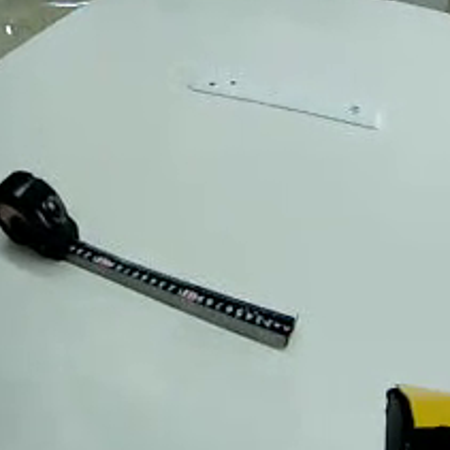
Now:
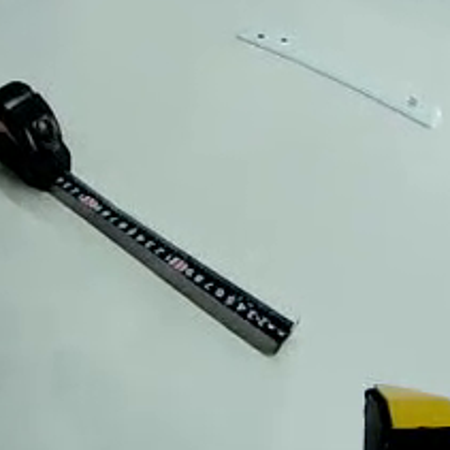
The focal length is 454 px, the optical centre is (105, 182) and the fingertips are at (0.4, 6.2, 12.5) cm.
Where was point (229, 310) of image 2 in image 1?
[240, 321]
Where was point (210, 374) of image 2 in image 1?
[235, 375]
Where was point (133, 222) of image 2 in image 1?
[143, 270]
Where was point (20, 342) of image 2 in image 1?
[72, 386]
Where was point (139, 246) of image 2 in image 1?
[154, 288]
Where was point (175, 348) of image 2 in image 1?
[202, 361]
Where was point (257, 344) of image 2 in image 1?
[268, 342]
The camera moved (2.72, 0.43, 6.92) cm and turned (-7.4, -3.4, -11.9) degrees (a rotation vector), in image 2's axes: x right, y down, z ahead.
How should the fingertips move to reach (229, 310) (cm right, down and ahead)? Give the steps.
Same point in image 1: (240, 321)
Lens distortion: too large to triangulate
Depth by eye ≈ 30.8 cm
Right of the camera ≈ 8.9 cm
Down from the camera ≈ 9.2 cm
From the fingertips = (right, down, depth) − fingertips = (8.9, 9.2, 30.8) − (0.4, 6.2, 12.5) = (8.5, 3.0, 18.3) cm
Between the fingers? no
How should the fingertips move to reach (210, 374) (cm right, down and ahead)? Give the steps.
Same point in image 1: (235, 375)
Lens distortion: too large to triangulate
Depth by eye ≈ 29.1 cm
Right of the camera ≈ 7.3 cm
Down from the camera ≈ 13.4 cm
From the fingertips = (right, down, depth) − fingertips = (7.3, 13.4, 29.1) − (0.4, 6.2, 12.5) = (6.9, 7.2, 16.6) cm
Between the fingers? no
